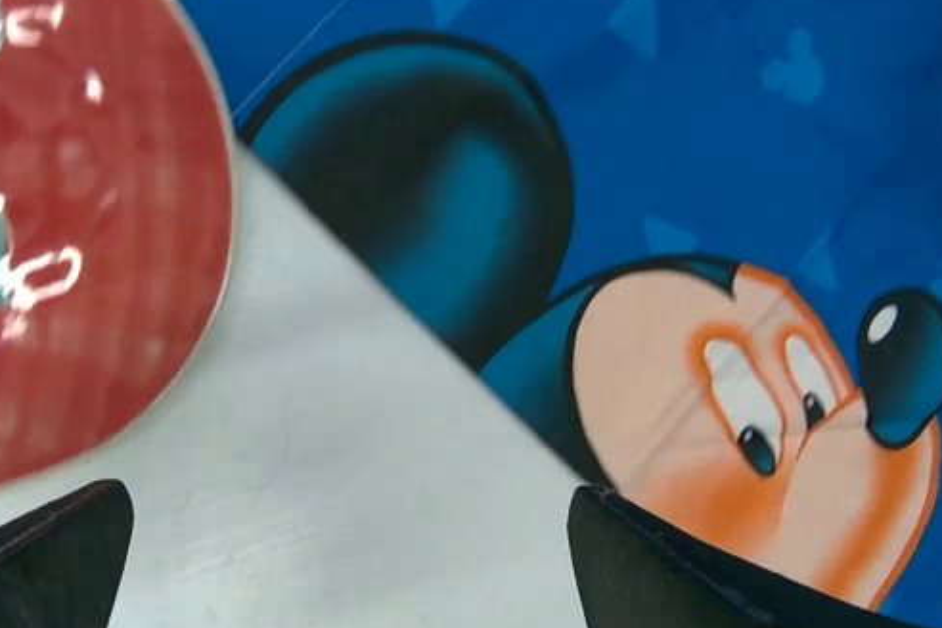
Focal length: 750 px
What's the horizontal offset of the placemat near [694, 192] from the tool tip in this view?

Approximately 15.6 centimeters to the right.

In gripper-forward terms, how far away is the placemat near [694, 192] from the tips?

Something like 22.7 centimeters.

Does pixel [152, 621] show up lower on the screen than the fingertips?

Yes.

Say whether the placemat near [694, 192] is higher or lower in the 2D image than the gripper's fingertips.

The placemat near [694, 192] is higher in the 2D image.

